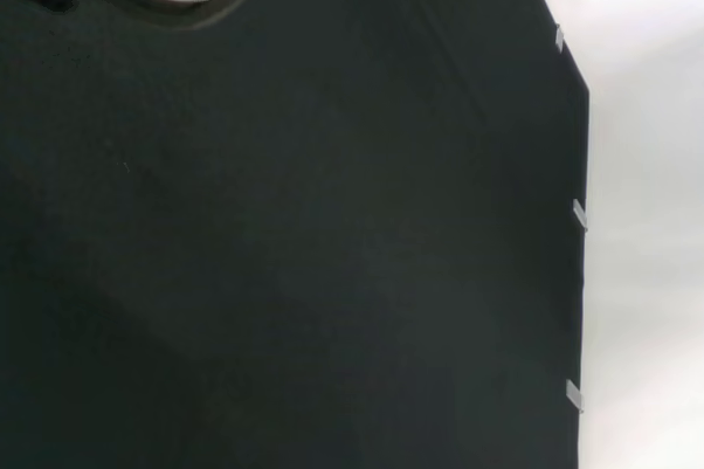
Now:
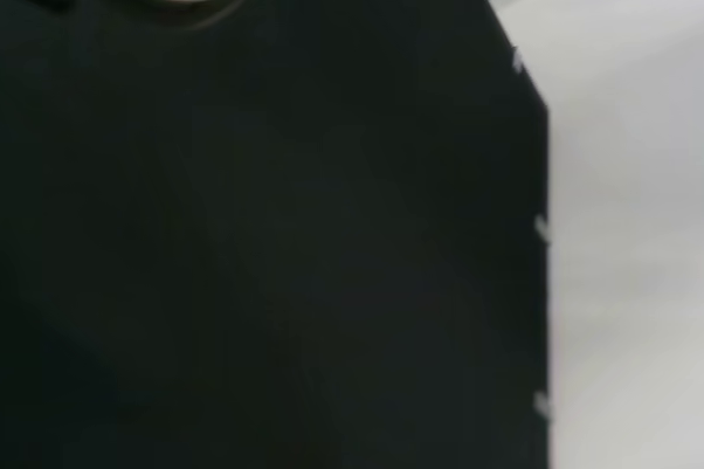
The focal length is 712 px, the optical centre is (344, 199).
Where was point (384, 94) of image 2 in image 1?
[426, 66]
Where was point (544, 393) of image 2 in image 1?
[575, 382]
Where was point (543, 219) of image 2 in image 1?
[580, 204]
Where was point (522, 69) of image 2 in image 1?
[563, 48]
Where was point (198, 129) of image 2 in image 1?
[240, 92]
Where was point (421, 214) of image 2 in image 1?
[460, 193]
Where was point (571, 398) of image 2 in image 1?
[603, 387]
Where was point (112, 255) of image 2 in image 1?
[151, 219]
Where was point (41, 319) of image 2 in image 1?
[78, 282]
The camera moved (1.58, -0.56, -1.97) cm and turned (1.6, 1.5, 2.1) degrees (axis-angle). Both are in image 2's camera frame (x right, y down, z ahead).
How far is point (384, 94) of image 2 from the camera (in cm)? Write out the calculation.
In image 1: (426, 66)
Lens distortion: small
With the camera's turn undone = (426, 66) rotated by (-1.6, -1.5, -2.1) degrees = (402, 84)
Shift in x = 402 − 384 = 18 px
Pixels from centre = 402 − 344 = 58 px
Depth = (focal length × move right − pixels from centre × move ahead) ÷ shift = (712 × 1.58 − 58 × (-1.97)) ÷ 18 = (1124.96 − (-114.26)) ÷ 18 = 1239.22 ÷ 18 = 68.8 cm
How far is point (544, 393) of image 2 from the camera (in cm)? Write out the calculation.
In image 1: (575, 382)
Lens distortion: small
With the camera's turn undone = (575, 382) rotated by (-1.6, -1.5, -2.1) degrees = (563, 393)
Shift in x = 563 − 544 = 19 px
Pixels from centre = 563 − 344 = 219 px
Depth = (focal length × move right − pixels from centre × move ahead) ÷ shift = (712 × 1.58 − 219 × (-1.97)) ÷ 19 = (1124.96 − (-431.43)) ÷ 19 = 1556.39 ÷ 19 = 81.9 cm
